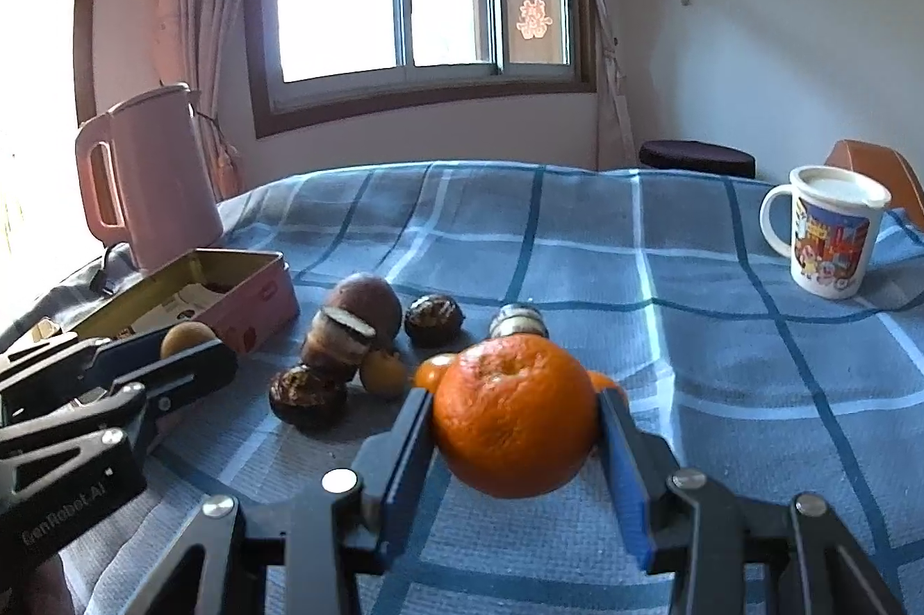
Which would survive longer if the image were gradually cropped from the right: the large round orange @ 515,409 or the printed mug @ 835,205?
the large round orange
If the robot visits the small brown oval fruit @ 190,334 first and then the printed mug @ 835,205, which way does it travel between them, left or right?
right
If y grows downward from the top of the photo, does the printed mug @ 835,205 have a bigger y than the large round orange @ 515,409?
no
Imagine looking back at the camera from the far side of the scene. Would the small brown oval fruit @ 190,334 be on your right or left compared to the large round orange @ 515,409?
right
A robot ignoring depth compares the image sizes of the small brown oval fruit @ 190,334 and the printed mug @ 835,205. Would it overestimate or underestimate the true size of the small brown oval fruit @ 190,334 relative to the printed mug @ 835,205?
overestimate
